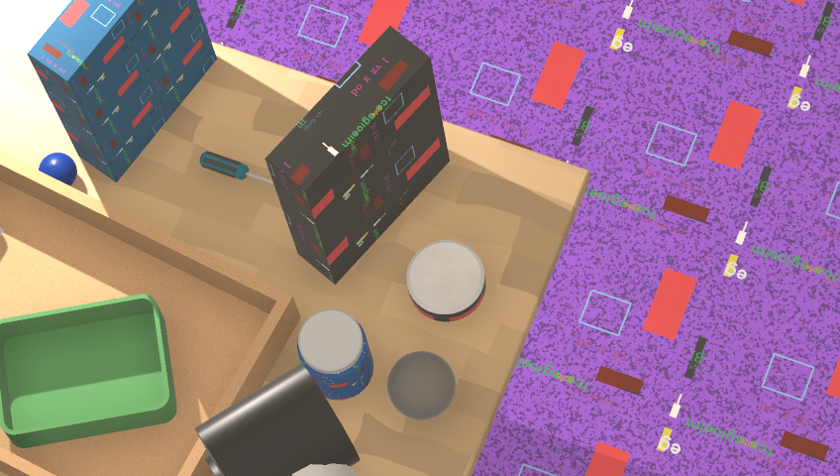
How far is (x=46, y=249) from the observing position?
335.3 centimetres

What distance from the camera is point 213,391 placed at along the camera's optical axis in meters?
3.283

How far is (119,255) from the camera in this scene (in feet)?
10.971

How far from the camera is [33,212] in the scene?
3.369m

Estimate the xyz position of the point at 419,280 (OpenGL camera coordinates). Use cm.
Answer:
(-0.1, -4.5, -327.4)

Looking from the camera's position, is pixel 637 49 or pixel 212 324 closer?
pixel 212 324

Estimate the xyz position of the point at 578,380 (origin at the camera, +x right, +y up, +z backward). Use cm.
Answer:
(21.4, -19.2, -408.8)

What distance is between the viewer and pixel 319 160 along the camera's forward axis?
3049mm

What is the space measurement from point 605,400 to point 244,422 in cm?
145.7

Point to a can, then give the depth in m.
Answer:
(446, 281), 3.271 m

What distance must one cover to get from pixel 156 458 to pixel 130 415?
6.5cm

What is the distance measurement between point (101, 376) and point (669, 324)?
3.475 feet

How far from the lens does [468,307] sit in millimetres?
3266

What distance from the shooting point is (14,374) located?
10.840 ft

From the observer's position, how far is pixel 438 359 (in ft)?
10.555

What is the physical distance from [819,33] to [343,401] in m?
1.241

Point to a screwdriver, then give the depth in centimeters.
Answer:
(228, 167), 335.2 centimeters

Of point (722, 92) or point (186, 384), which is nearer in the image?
point (186, 384)
